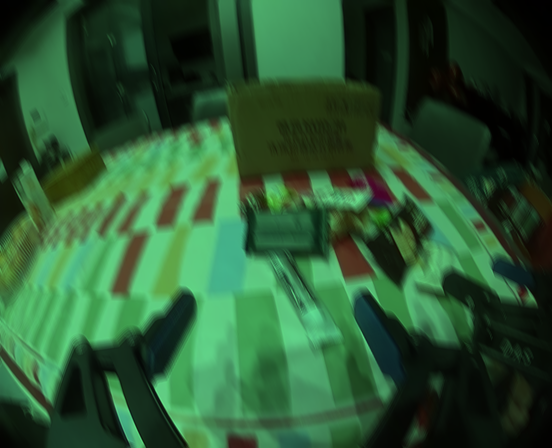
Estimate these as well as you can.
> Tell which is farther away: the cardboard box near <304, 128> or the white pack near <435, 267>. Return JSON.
{"value": "cardboard box"}
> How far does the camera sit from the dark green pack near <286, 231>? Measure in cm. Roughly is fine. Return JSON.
{"value_cm": 23}
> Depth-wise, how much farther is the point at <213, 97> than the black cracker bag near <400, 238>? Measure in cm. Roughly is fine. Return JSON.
{"value_cm": 52}
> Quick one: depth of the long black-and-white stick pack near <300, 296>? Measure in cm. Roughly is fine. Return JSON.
{"value_cm": 18}
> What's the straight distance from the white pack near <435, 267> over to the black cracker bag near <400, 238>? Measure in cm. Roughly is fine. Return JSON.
{"value_cm": 5}
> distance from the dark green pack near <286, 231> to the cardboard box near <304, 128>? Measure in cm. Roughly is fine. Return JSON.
{"value_cm": 17}
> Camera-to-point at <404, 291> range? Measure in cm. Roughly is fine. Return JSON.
{"value_cm": 18}
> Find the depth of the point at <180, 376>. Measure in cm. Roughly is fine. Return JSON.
{"value_cm": 14}
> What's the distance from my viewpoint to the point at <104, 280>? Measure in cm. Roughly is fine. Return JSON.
{"value_cm": 22}
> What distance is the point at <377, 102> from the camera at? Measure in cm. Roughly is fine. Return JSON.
{"value_cm": 25}
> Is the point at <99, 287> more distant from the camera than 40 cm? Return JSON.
{"value": false}
